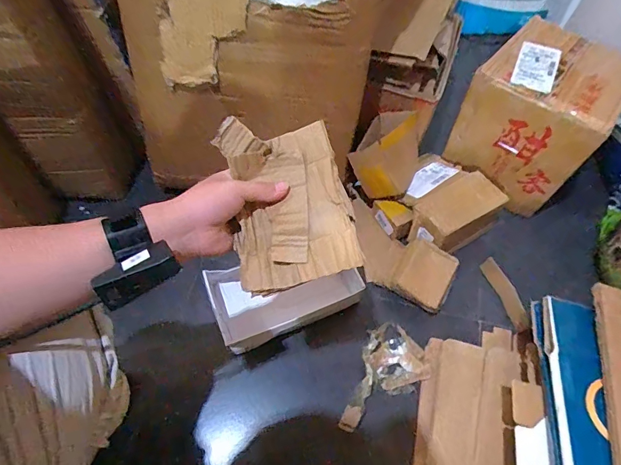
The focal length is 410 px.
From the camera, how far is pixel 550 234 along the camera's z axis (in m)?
1.087

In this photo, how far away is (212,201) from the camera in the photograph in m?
0.407

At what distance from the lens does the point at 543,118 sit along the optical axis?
0.827 m

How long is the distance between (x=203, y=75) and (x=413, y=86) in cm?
50.5

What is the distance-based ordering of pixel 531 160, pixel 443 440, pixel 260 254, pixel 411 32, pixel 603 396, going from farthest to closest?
pixel 411 32, pixel 531 160, pixel 443 440, pixel 603 396, pixel 260 254

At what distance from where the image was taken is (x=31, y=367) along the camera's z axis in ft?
1.237

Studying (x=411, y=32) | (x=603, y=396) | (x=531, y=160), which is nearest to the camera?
(x=603, y=396)

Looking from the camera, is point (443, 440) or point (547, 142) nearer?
point (443, 440)

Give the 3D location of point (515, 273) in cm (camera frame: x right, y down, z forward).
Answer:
(54.1, 10.9, 108.9)

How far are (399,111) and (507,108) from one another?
263 mm

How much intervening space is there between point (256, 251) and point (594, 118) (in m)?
0.737

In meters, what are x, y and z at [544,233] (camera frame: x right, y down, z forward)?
(0.619, 0.002, 1.094)

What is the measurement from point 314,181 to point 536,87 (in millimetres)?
638

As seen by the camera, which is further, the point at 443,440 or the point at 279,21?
the point at 279,21

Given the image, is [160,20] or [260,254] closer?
[260,254]

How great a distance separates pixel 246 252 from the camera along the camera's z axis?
434 millimetres

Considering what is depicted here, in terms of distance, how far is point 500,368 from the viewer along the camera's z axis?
77.7 cm

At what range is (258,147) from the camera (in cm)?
44.7

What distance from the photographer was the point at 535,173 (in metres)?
0.904

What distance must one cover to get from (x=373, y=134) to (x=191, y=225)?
2.385ft

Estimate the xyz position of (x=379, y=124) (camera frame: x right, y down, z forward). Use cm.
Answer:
(17.3, -27.0, 103.6)

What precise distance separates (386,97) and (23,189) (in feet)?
2.593

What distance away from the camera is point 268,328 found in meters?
0.765
